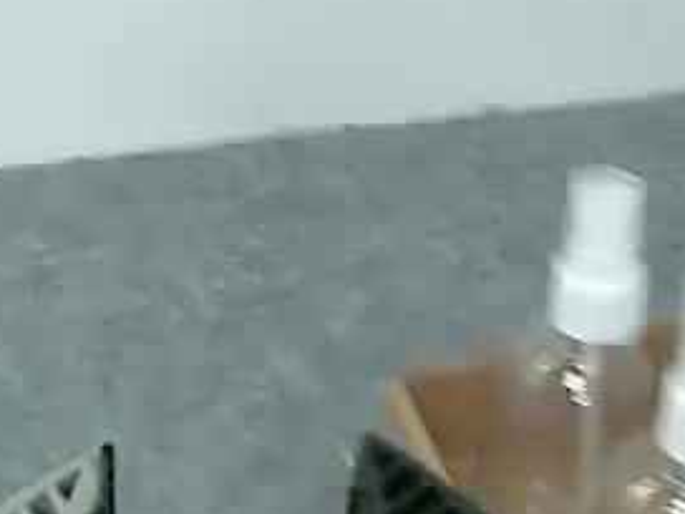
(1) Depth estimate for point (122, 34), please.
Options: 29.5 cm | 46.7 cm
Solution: 46.7 cm
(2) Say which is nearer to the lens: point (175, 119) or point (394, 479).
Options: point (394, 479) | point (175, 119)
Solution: point (394, 479)
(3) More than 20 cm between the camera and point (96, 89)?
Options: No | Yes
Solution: Yes
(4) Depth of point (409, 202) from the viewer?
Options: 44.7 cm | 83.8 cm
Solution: 44.7 cm
